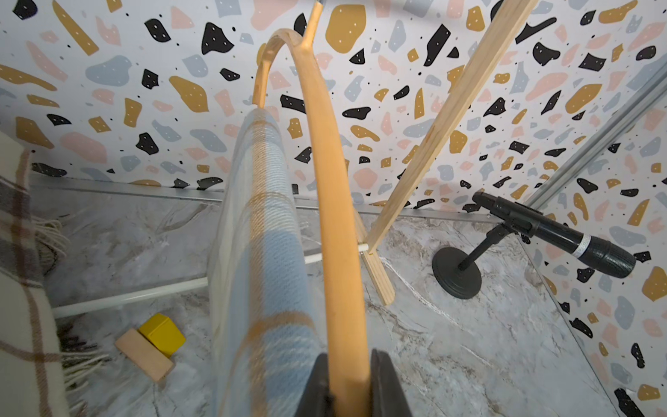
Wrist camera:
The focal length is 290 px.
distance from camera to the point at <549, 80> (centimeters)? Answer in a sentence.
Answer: From where the picture was taken, the point at <549, 80> is about 49.5 centimeters away.
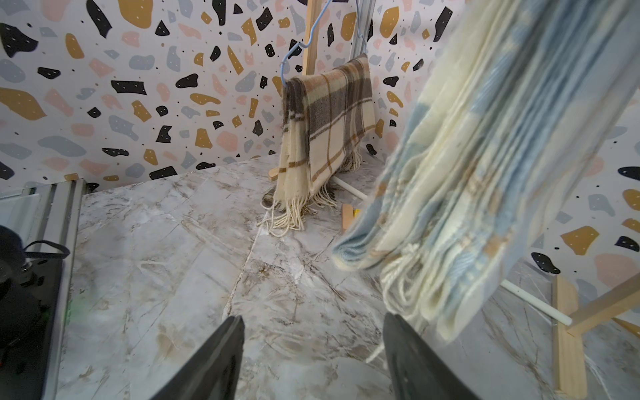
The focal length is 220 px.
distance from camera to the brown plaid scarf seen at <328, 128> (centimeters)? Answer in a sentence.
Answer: From where the picture was taken, the brown plaid scarf seen at <328, 128> is about 40.2 centimeters away.
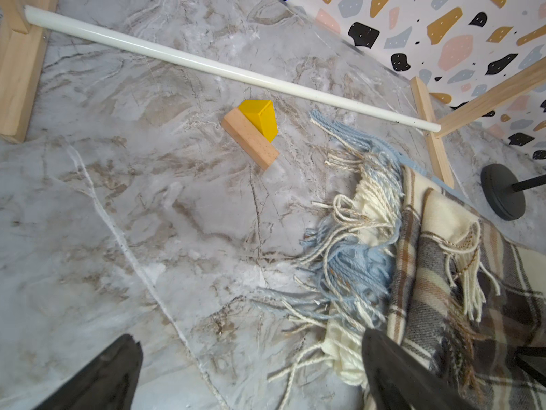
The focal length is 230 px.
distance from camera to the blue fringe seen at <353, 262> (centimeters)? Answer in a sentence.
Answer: From where the picture was taken, the blue fringe seen at <353, 262> is about 26.6 centimeters away.
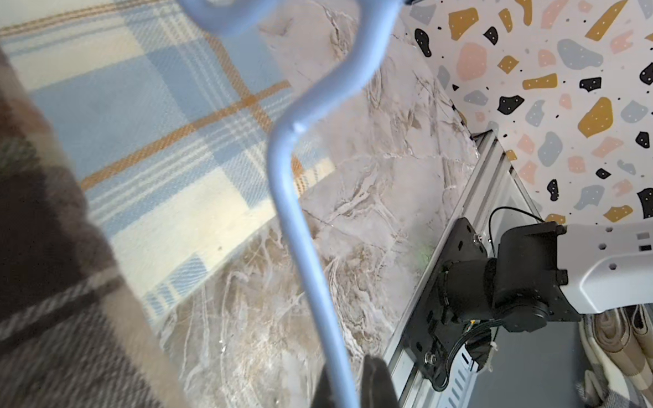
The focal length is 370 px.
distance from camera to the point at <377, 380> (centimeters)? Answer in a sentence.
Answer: From where the picture was taken, the point at <377, 380> is about 8.5 centimeters away.
